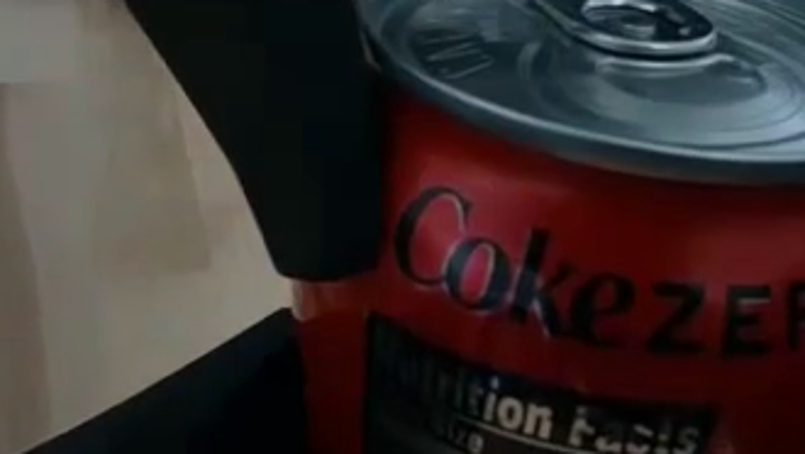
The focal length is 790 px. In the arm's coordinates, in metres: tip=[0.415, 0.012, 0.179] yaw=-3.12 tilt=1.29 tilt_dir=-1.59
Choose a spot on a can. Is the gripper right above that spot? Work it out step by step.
Can: at (598, 360)
Where the gripper would land: (575, 354)
Offset right in the image ≈ -0.008 m (measured parallel to the ground, though from here the point appears right of the landing spot)
Offset up in the image ≈ -0.032 m
Image right, in the arm's axes = (cos(yaw), sin(yaw)) = (cos(-3.12), sin(-3.12)) = (-1.000, -0.022)
Image up, in the arm's axes = (-sin(yaw), cos(yaw)) = (0.022, -1.000)
Move = offset right × image right + offset up × image up = -0.008 × (-1.000, -0.022) + (-0.032) × (0.022, -1.000) = (0.007, 0.032) m
Goal = tip + move = (0.415, 0.012) + (0.007, 0.032) = (0.422, 0.044) m
Length of the move = √(0.007² + 0.032²) = 0.033 m
Lined up (within 0.02 m)? 0.033 ≥ 0.02, so no
